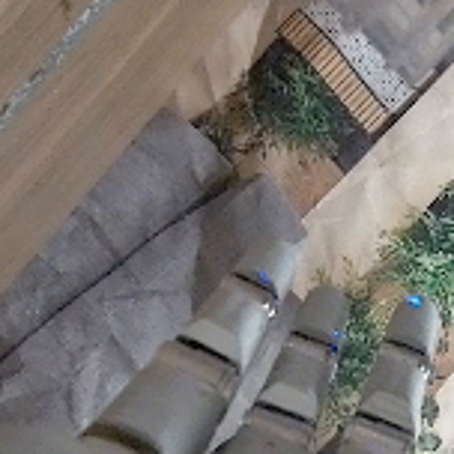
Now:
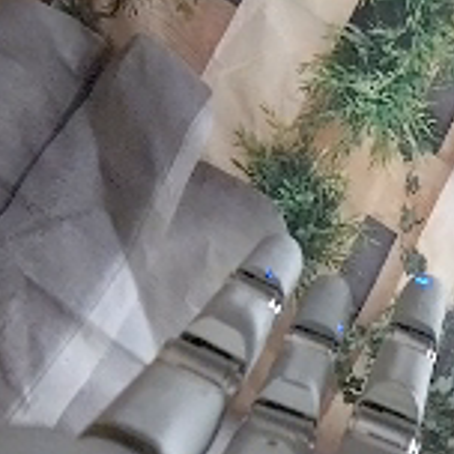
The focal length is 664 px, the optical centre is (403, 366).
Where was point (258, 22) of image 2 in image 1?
[357, 191]
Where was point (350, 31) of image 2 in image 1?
[427, 215]
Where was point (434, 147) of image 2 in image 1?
out of view
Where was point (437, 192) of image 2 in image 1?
out of view
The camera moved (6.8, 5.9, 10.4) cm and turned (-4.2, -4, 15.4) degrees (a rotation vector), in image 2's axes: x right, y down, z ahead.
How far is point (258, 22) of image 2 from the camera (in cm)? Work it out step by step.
Same point in image 1: (357, 191)
Lens distortion: small, but non-square pixels can throw off triangulation
Depth by eye ≈ 51.6 cm
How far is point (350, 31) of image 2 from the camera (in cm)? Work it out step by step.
Same point in image 1: (427, 215)
Lens distortion: small, but non-square pixels can throw off triangulation
Depth by eye ≈ 53.7 cm
